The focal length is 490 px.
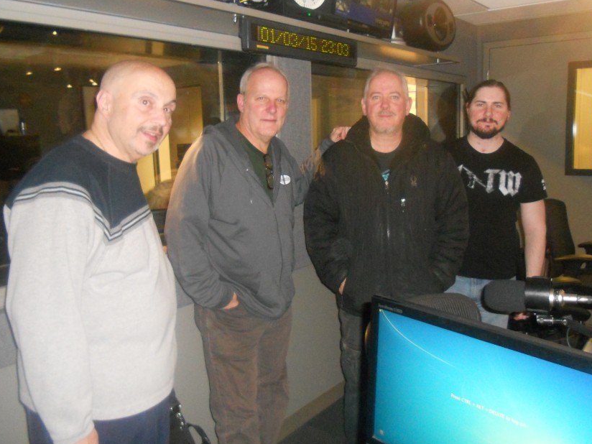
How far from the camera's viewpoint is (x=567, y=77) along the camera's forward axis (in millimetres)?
4194

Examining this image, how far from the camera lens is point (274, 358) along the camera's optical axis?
6.71ft

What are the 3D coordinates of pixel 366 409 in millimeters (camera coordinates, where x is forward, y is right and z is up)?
(1036, 150, -395)

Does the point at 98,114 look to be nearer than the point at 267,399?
Yes

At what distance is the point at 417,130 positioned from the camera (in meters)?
2.15

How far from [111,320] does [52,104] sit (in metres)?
0.97

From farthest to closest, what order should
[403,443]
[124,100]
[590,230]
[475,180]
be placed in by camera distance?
[590,230], [475,180], [124,100], [403,443]

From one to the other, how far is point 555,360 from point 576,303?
0.21m

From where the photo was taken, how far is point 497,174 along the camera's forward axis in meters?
2.36

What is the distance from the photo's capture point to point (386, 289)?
78.9 inches

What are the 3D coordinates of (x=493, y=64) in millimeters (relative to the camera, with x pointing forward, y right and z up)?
(4577, 1896, 1516)

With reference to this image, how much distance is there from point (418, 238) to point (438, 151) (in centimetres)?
41

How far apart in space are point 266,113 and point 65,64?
751 mm

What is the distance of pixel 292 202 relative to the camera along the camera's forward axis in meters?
2.06

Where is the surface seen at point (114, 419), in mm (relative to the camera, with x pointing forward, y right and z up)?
(1293, -463, -505)

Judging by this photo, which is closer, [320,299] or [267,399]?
[267,399]

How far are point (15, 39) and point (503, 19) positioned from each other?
4079mm

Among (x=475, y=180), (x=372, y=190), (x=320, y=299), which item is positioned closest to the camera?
(x=372, y=190)

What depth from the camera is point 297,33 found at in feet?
7.01

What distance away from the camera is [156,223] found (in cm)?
217

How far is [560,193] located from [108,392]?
14.0 feet

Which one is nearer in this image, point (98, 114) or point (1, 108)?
point (98, 114)

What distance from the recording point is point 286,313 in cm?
205
